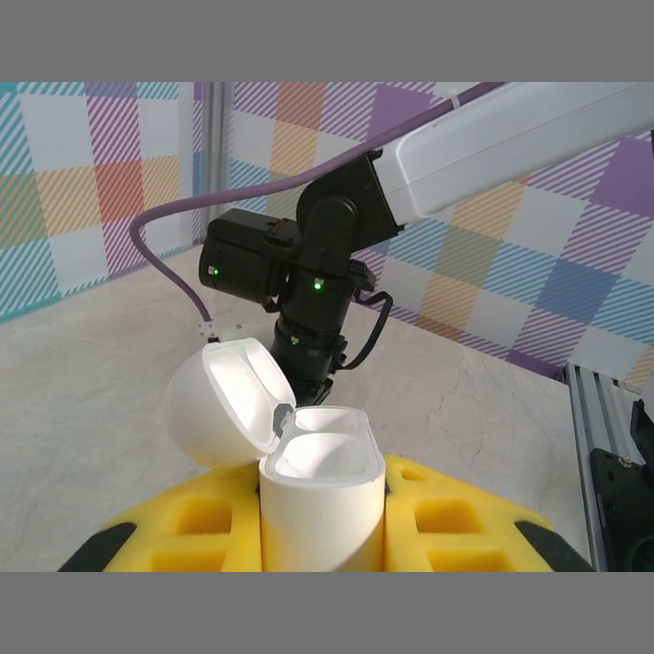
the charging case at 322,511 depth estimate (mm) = 57
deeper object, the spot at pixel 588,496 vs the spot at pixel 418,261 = spot at pixel 418,261
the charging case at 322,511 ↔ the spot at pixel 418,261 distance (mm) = 697
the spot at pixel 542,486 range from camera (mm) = 437
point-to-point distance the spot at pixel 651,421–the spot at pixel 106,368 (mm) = 563
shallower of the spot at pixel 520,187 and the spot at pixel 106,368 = spot at pixel 106,368
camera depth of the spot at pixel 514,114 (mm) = 234
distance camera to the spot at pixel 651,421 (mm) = 356
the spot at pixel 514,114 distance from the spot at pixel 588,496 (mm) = 412
